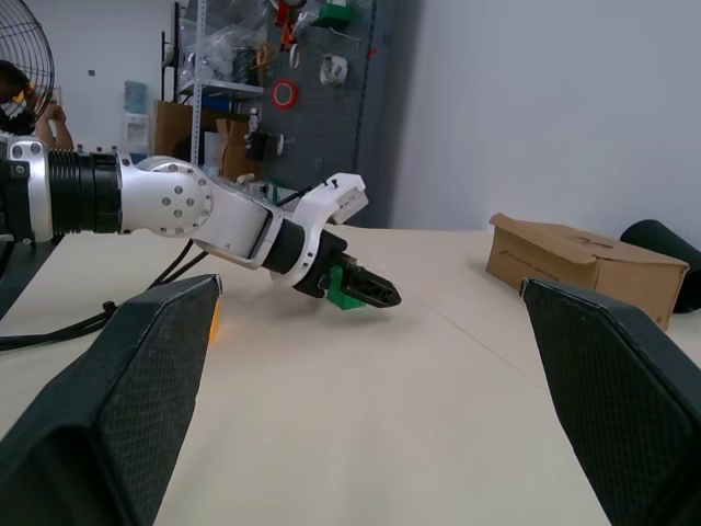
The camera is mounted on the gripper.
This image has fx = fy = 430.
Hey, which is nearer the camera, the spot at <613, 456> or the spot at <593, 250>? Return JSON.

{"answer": "spot at <613, 456>"}

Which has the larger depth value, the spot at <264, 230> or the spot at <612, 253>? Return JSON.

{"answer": "spot at <612, 253>"}

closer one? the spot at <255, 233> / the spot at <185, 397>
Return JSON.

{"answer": "spot at <185, 397>"}

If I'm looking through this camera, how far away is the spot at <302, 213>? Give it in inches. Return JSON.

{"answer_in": 15.3}

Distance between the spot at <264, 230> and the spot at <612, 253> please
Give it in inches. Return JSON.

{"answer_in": 15.4}

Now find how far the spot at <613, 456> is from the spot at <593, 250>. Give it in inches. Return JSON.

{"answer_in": 18.9}

